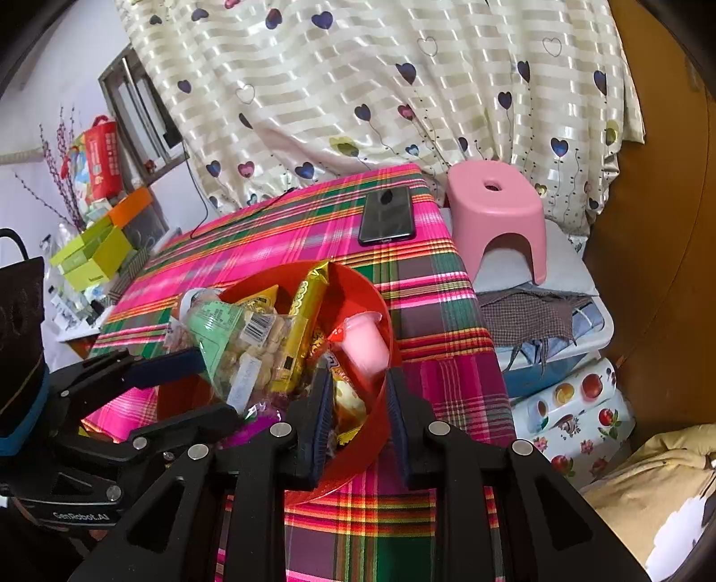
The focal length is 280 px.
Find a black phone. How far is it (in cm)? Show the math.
Pixel: (387, 215)
Edge pixels: (361, 218), (413, 212)
Span in the image = √((413 − 361)² + (218 − 212)²) = 52 px
Physical span ≈ 7.5 cm
Distance from the camera = focal length × physical span / span in the image = 280 × 7.5 / 52 = 40.4 cm
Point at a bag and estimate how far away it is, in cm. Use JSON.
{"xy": [242, 340], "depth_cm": 16.9}
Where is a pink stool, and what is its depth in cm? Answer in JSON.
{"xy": [497, 220], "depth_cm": 43.7}
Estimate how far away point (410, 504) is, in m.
0.14
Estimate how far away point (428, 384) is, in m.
0.20
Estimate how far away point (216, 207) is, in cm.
73.0
